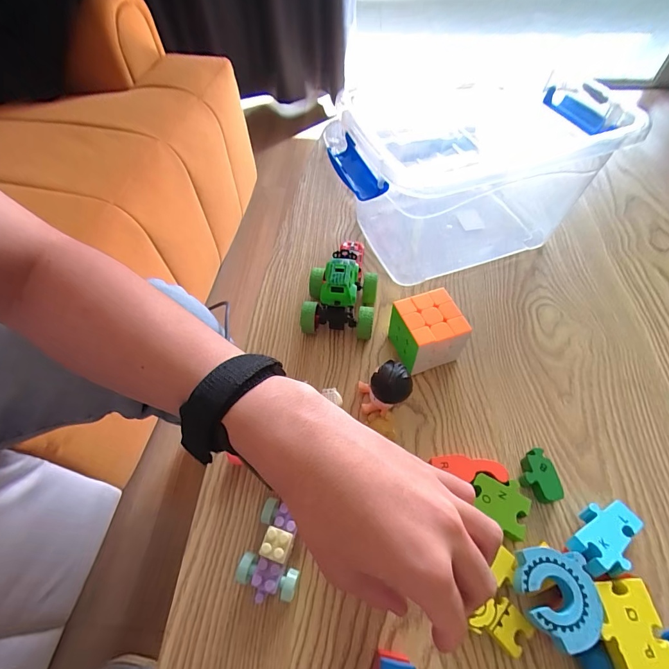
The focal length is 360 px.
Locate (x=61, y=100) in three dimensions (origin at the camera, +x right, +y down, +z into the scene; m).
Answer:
(-0.536, -0.459, 0.709)

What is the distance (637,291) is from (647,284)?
20 mm

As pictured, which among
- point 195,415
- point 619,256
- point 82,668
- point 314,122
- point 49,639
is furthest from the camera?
point 314,122

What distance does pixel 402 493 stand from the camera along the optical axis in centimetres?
18.3

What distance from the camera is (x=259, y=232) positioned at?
1.145 metres

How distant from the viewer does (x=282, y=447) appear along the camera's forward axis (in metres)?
0.183

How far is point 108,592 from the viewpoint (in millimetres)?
642

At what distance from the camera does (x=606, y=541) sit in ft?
0.852

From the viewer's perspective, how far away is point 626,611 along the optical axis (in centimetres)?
23.6

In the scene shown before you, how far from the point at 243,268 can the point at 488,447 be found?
100.8cm

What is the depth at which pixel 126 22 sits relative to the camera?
83.2cm

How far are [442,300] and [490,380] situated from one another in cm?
9.7

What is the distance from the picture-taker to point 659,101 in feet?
5.727

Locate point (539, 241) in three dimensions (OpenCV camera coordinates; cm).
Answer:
(26.9, -12.2, 47.3)

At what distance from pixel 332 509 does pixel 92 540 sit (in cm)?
63.3

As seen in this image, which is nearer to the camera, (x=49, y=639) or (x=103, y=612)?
(x=49, y=639)

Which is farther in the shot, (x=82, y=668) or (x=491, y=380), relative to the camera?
(x=82, y=668)

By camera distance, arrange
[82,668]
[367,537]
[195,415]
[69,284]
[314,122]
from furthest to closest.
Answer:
[314,122] > [82,668] > [69,284] > [195,415] > [367,537]

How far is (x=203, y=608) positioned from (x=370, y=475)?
0.195m

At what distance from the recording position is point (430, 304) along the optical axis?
0.350m

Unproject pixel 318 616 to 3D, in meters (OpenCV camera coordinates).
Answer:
(-0.012, 0.206, 0.264)

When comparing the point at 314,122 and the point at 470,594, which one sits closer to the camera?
the point at 470,594

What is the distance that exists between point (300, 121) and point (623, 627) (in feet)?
5.161
